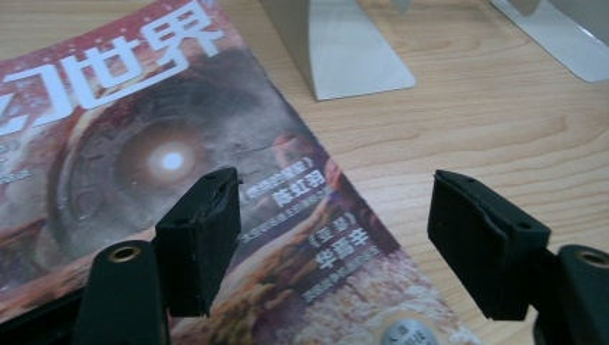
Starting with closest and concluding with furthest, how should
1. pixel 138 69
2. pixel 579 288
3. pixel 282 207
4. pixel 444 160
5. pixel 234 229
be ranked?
pixel 579 288 < pixel 234 229 < pixel 282 207 < pixel 138 69 < pixel 444 160

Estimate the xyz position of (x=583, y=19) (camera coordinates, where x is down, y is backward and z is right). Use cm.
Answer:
(-16.3, -32.9, 29.6)

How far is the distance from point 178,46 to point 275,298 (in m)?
0.144

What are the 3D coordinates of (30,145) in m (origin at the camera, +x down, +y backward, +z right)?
(-0.012, -0.141, -0.125)

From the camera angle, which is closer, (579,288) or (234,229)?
(579,288)

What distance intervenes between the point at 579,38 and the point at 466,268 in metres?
0.372

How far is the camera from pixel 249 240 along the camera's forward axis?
5.17 inches

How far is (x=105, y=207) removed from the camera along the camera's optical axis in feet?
0.432

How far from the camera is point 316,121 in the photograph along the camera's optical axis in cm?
18.9

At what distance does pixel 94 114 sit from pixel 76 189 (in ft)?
0.138

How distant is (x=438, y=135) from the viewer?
0.661 ft

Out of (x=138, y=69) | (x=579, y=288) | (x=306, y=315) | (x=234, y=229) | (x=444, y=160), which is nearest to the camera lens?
(x=579, y=288)

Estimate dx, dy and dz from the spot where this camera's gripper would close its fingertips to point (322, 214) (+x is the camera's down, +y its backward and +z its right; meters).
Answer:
(0.011, -0.025, -0.002)

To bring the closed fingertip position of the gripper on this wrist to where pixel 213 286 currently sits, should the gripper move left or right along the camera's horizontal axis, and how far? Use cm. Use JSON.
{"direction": "left", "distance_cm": 3.2}

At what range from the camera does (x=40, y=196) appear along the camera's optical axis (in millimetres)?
130

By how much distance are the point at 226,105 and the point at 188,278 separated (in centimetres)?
11.0

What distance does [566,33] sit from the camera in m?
0.318

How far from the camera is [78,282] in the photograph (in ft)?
0.379

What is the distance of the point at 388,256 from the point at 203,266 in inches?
3.39

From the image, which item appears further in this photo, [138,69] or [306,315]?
[138,69]

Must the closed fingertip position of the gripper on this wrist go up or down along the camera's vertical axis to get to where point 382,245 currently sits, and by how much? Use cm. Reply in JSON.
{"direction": "down", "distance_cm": 2.4}

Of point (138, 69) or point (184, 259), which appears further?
point (138, 69)

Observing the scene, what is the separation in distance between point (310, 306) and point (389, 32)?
232 mm

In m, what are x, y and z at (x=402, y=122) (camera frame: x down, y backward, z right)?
(-0.032, -0.202, 0.063)

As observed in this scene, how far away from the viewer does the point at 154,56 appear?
172mm

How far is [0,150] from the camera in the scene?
138mm

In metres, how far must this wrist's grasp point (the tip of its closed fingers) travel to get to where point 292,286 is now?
0.042
